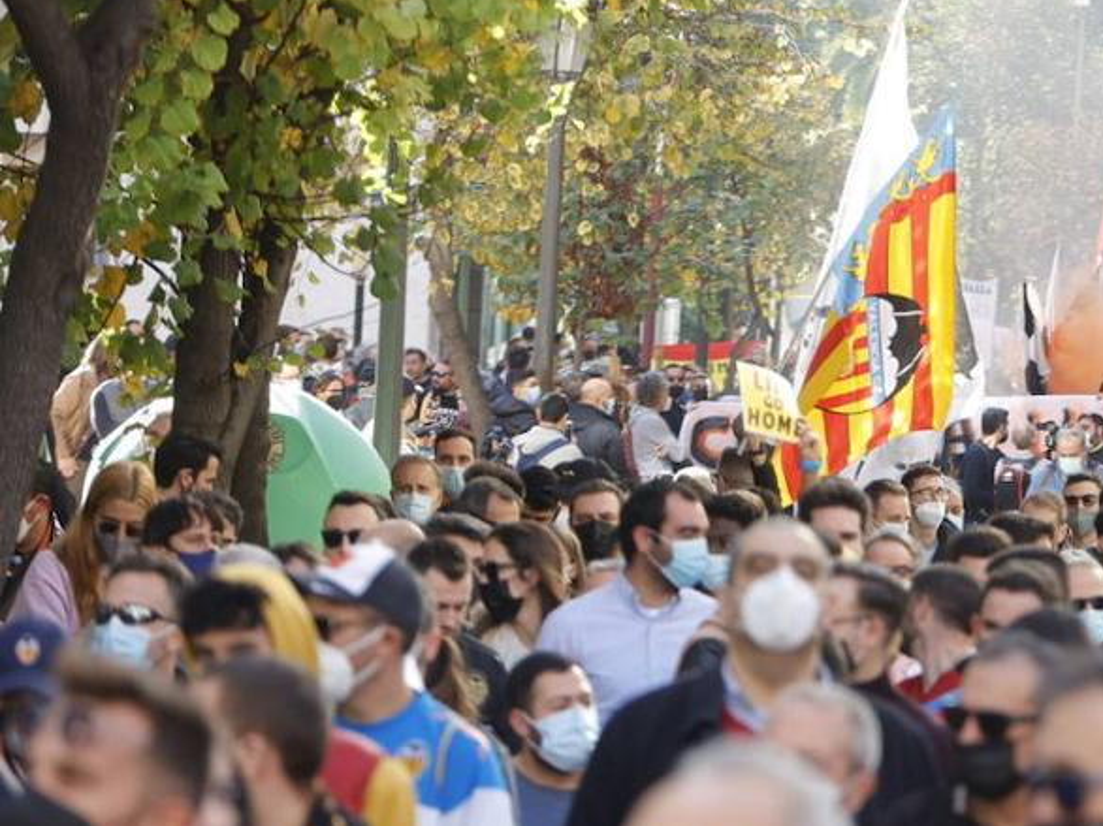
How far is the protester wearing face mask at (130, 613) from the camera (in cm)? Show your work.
Edges: (159, 551), (123, 663)
Real size ≈ 28.2 cm
Size in pixels = sqrt((159 - 123)^2 + (663 - 551)^2) = 118 px
Focal length ≈ 7520 px
Depth = focal length * real size / size in pixels = 7520 * 28.2 / 118 = 1797.2 cm
